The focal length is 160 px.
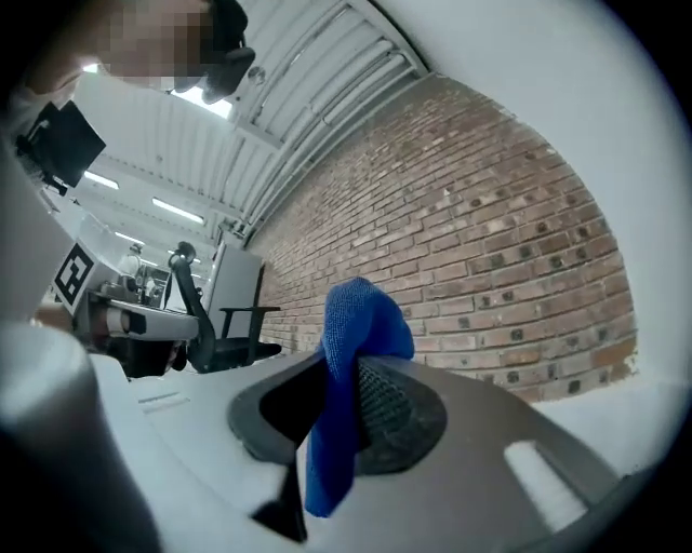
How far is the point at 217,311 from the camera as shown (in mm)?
1375

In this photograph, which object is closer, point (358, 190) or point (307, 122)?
point (358, 190)

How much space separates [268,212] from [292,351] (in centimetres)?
230.4

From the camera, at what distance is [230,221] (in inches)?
120.89

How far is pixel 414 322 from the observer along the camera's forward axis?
53.6 centimetres

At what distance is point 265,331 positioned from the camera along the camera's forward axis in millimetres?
1421

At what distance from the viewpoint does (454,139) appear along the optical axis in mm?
562

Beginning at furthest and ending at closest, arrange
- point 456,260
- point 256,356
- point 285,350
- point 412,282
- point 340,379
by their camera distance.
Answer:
point 285,350 > point 256,356 > point 412,282 > point 456,260 > point 340,379

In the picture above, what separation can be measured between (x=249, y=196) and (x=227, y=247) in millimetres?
1455

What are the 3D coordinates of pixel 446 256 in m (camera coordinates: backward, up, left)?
(-0.515, 0.052, -0.359)

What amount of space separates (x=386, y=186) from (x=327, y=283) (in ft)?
2.111

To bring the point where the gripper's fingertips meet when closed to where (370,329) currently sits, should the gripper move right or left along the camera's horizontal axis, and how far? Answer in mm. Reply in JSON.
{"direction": "right", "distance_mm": 25}

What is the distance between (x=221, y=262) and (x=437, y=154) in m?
2.036

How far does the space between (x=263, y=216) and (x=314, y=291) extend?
87.69 inches

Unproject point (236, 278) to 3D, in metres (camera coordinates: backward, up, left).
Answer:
(-1.612, -0.075, 1.186)

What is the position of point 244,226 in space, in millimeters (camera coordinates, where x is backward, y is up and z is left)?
(-2784, 865, 1887)

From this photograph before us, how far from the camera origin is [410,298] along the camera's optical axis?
0.572m

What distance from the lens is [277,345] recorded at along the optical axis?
100.9cm

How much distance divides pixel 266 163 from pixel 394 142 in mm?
1932

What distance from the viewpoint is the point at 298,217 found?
1555 mm

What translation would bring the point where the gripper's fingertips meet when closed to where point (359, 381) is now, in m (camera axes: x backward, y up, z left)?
(0.014, -0.018, -0.017)

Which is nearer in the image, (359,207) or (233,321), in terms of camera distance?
(359,207)

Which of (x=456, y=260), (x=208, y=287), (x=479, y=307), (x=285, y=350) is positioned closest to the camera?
(x=479, y=307)

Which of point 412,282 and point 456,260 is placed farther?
point 412,282

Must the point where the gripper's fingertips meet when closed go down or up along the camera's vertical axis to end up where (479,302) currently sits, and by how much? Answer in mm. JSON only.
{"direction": "down", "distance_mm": 42}

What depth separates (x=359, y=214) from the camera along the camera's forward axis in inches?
35.77

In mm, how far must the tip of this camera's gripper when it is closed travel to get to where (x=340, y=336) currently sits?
17
